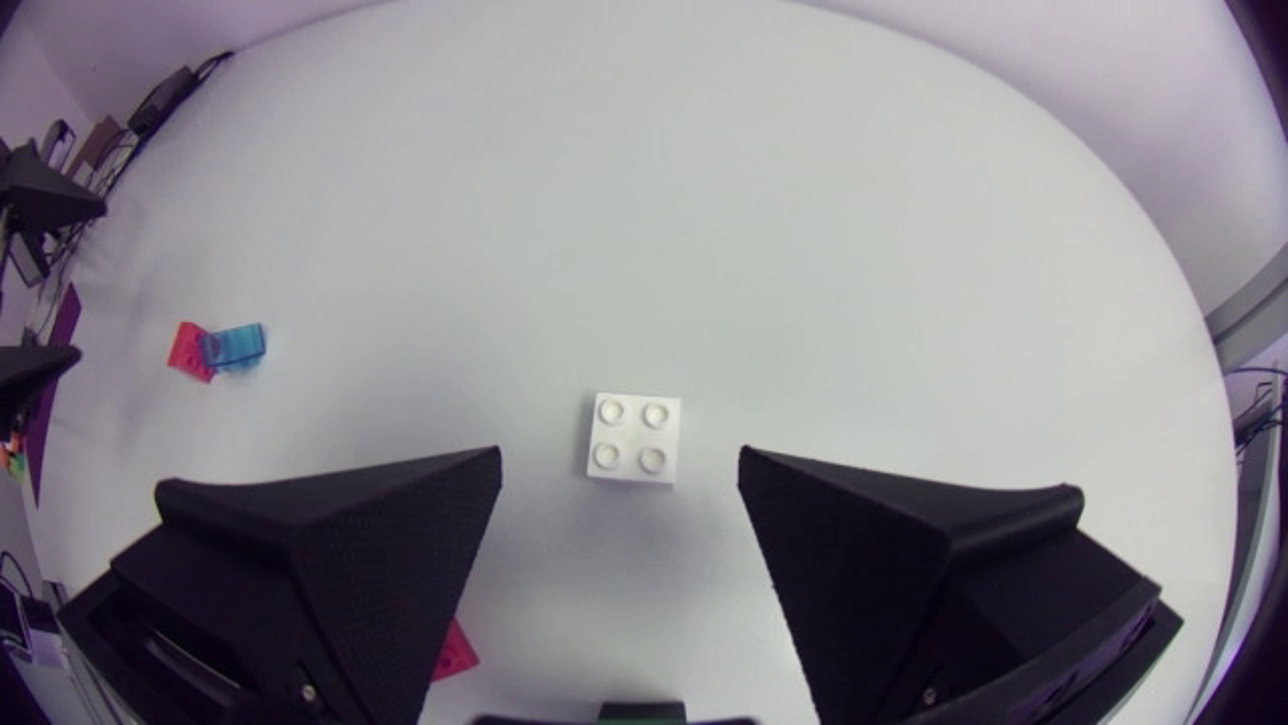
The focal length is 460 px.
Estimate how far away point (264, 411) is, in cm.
19.7
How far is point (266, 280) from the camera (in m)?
0.234
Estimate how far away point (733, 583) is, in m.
0.153
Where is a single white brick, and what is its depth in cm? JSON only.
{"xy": [634, 438], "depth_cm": 16.2}
